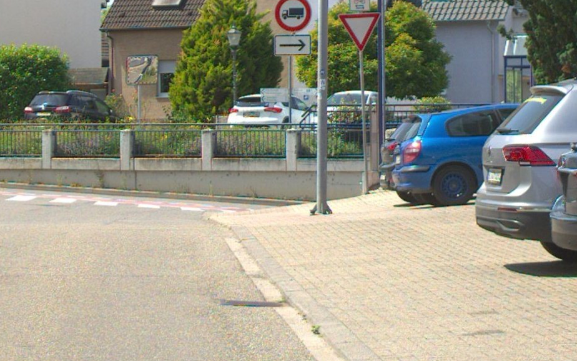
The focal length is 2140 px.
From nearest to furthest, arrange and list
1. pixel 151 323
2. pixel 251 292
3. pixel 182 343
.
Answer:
pixel 182 343, pixel 151 323, pixel 251 292

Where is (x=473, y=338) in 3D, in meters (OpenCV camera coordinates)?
(1.19, 1.01, 13.83)

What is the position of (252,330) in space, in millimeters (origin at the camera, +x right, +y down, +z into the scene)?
(-250, 1031, 14823)

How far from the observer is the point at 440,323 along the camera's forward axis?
14.7 meters

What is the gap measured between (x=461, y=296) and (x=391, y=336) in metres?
2.78

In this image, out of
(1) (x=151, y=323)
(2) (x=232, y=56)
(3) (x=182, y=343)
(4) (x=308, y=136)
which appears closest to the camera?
(3) (x=182, y=343)

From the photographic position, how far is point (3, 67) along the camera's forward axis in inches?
3122

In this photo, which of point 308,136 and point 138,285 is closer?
point 138,285

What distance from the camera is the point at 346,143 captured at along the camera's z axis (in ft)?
199

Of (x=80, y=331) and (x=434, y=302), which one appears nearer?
(x=80, y=331)

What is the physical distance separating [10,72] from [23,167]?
1513cm

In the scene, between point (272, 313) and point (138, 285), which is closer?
point (272, 313)

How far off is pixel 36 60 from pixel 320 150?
802 inches

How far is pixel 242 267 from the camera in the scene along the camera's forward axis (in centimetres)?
2055

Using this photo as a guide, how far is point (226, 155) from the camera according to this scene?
6158 cm

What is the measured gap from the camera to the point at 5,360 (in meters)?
12.7

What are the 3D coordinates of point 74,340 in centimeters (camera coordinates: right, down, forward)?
(-140, 104, 1405)

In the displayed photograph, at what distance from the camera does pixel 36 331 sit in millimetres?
14419

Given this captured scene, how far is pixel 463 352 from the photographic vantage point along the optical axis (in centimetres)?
1311

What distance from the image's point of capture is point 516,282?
17723 millimetres

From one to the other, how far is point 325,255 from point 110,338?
308 inches

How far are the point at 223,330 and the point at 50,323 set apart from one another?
1.23 meters

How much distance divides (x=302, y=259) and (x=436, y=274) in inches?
112
